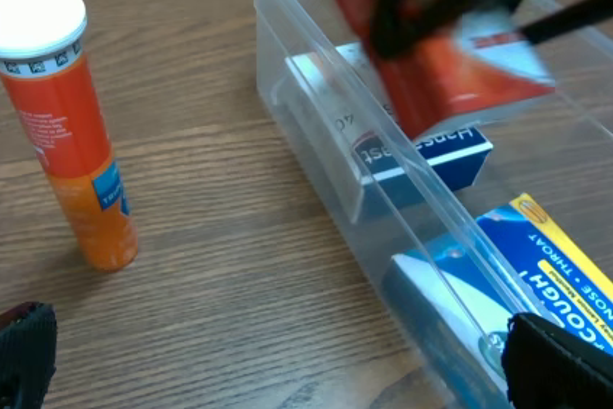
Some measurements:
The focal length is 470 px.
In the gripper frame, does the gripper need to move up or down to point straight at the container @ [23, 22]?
up
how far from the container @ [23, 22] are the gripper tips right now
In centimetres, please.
~11.0cm
